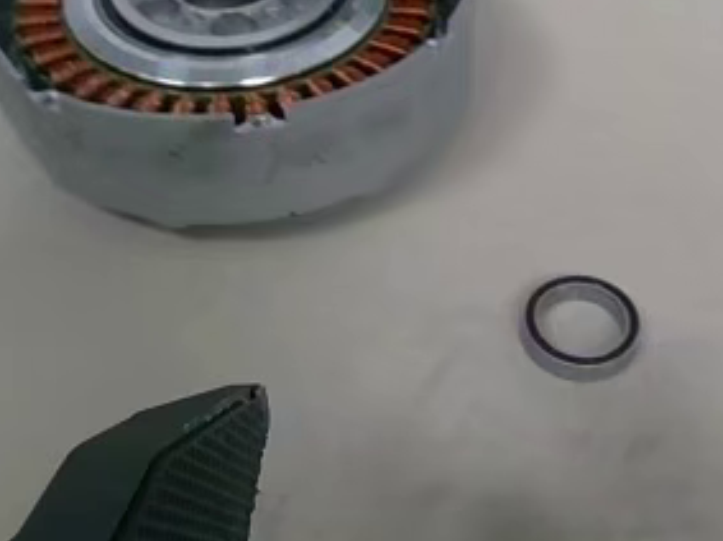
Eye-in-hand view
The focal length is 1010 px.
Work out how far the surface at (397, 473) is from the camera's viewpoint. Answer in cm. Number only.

15.2

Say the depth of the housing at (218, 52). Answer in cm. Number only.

18.3

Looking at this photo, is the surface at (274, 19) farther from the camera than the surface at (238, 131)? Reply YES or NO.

YES

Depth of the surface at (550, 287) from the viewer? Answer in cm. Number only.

17.2

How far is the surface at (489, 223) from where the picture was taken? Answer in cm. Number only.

18.4

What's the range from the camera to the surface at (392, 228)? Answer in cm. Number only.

18.4

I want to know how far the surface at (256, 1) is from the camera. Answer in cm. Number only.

19.2

